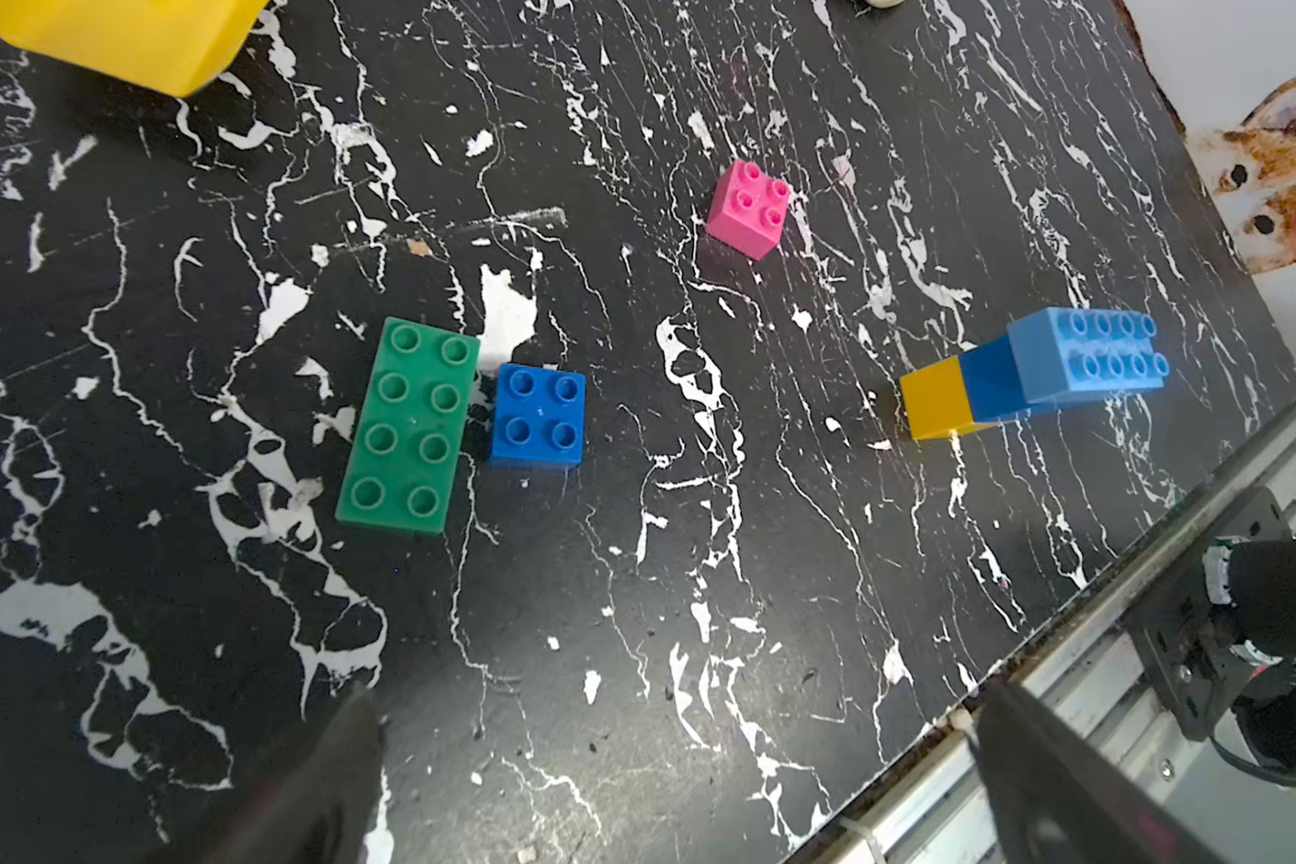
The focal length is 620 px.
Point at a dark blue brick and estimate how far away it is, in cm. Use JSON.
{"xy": [537, 413], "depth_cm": 21.8}
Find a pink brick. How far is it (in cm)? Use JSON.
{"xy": [749, 207], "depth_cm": 28.3}
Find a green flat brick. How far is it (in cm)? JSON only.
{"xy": [408, 423], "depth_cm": 20.0}
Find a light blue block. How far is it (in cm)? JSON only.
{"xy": [1030, 371], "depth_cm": 24.2}
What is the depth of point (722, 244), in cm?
29.8
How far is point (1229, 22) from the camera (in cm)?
55.0
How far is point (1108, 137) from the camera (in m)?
0.50
